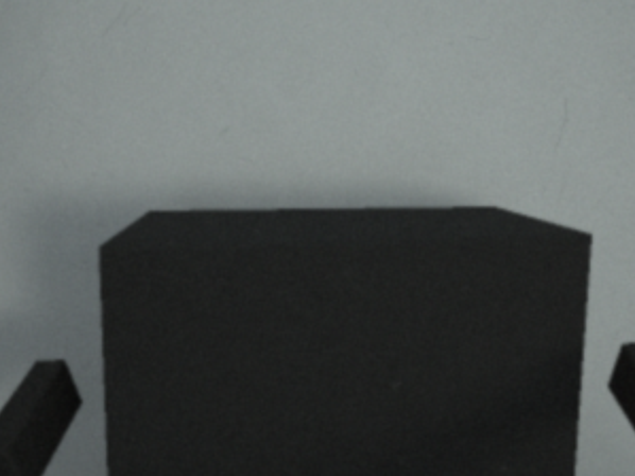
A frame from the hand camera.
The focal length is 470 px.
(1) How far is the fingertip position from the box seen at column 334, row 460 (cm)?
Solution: Something like 1.6 cm.
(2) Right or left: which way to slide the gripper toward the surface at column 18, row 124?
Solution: Left, I think.
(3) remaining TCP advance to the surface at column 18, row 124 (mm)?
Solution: The surface at column 18, row 124 is 36 mm ahead.
